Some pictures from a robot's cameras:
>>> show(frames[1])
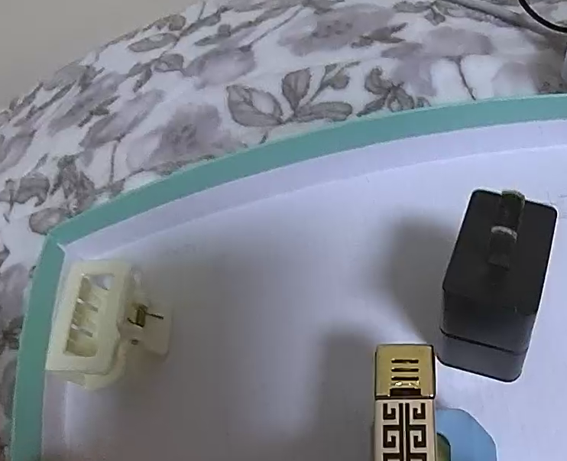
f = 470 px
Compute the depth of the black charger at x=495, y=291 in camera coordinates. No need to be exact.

112 millimetres or so.

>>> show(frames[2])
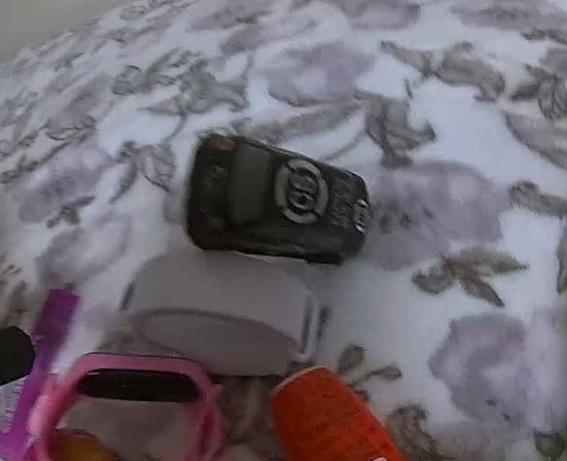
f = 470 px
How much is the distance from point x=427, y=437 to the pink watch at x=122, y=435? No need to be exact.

I get 112 millimetres.

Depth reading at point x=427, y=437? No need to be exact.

I'd estimate 125 millimetres.

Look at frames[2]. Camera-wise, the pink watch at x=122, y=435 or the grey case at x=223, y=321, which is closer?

The grey case, it seems.

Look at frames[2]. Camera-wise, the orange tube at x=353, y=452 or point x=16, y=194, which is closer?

Should be the orange tube at x=353, y=452.

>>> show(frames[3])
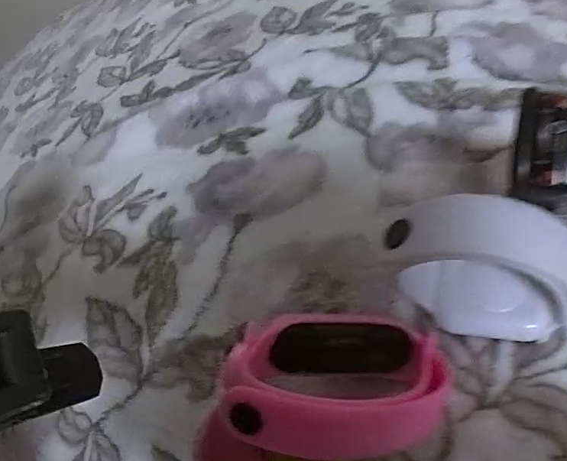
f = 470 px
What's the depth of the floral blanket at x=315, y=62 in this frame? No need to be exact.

That's 252 millimetres.

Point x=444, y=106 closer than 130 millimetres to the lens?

No

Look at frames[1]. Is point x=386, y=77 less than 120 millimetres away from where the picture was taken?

No

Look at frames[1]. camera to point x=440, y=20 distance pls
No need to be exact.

I'd estimate 284 millimetres.

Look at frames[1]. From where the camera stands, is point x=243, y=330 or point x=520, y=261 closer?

Closer: point x=520, y=261

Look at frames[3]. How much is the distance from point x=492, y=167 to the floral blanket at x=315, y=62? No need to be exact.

Just about 120 millimetres.

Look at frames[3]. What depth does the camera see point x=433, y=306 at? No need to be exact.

Somewhere near 145 millimetres.

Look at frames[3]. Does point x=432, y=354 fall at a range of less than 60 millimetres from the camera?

No

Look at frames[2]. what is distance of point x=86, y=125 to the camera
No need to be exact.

About 320 millimetres.

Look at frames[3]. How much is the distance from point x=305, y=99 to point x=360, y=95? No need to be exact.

Estimated: 30 millimetres.

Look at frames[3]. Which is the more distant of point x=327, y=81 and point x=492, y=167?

The more distant is point x=327, y=81.

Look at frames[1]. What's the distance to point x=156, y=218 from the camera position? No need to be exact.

That's 232 millimetres.

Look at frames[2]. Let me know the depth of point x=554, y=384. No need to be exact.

Close to 121 millimetres.

